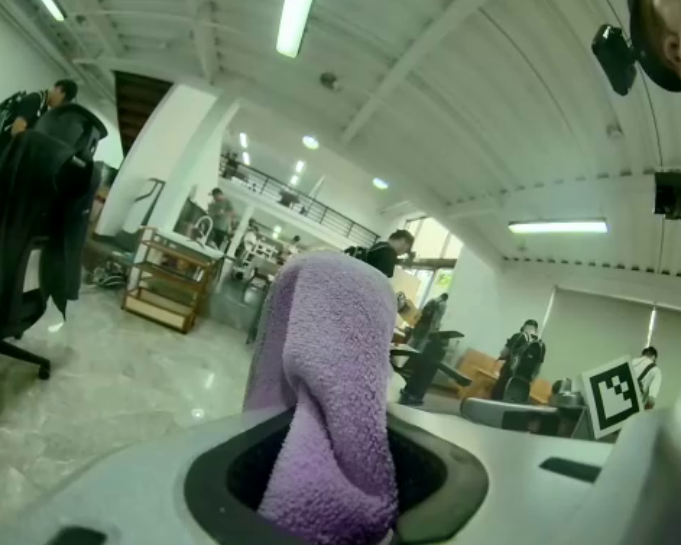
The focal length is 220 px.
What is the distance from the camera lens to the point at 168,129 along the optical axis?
7.602ft

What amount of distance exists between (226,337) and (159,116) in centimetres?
304.1

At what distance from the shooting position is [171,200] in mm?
2001

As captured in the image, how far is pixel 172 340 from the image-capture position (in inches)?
58.59

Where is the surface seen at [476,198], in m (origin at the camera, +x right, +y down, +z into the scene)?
(1.911, -1.064, 2.802)

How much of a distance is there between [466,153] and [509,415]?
9.173 feet

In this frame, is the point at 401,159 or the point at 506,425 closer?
the point at 506,425

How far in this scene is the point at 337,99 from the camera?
7.135ft

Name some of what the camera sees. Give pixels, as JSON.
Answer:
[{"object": "cloth", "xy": [328, 402]}]

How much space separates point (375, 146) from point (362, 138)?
20.9 cm

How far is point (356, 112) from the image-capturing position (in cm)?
228.2

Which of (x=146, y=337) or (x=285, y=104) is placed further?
(x=285, y=104)

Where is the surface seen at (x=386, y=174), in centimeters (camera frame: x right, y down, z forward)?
(65.4, -138.8, 296.6)

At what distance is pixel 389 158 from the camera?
2909 millimetres

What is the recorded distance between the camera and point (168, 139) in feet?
7.889

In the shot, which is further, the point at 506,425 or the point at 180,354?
the point at 180,354

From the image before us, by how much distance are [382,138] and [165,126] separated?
294.4cm

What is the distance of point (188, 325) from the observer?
1.723 m
